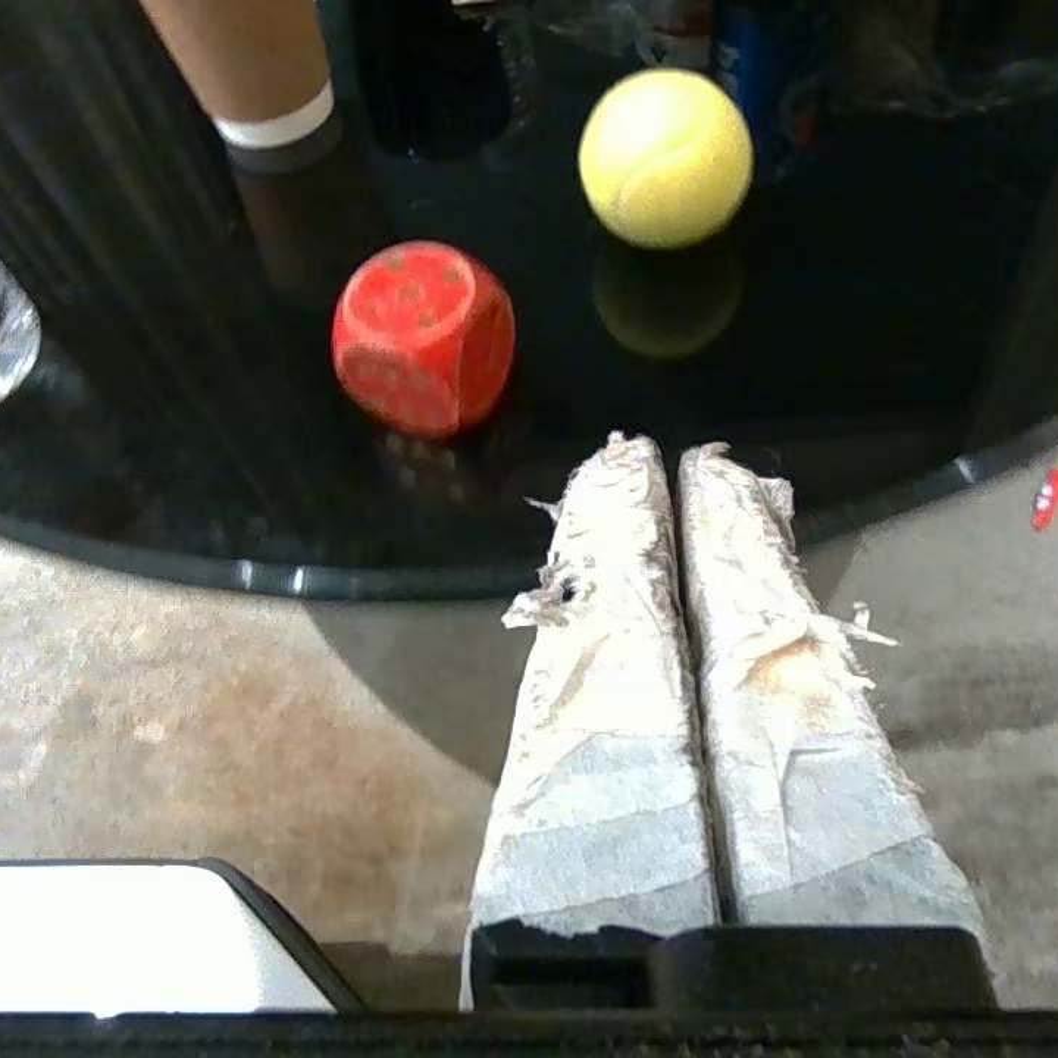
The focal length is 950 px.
Drawing a vertical line through the tennis ball, how many of the red die at (423, 338) and the tennis ball lie strictly to its right in the picture: one or none?
none

If the tennis ball is dragged toward the red die at (423, 338), which side of the tennis ball trails, left or right?
right

